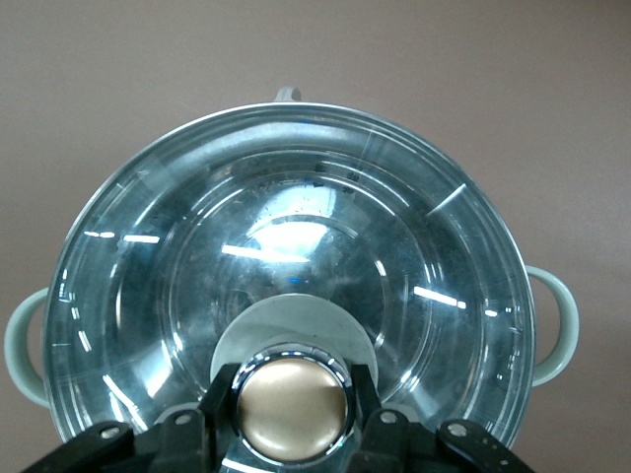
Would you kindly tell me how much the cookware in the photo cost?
Sorry, the photo can't tell me that.
the tan knob @ (293, 409) further from lens than the lid @ (295, 228)
Return a boolean.
False
i need the depth for the grey side handles @ (570, 325)
8.5 inches.
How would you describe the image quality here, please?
Slightly soft and grainy, with glare.
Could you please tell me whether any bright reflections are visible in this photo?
Yes, there are bright reflections on the shiny round surface.
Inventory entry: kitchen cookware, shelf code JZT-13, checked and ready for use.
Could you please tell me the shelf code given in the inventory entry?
The shelf code given in the entry is JZT-13.
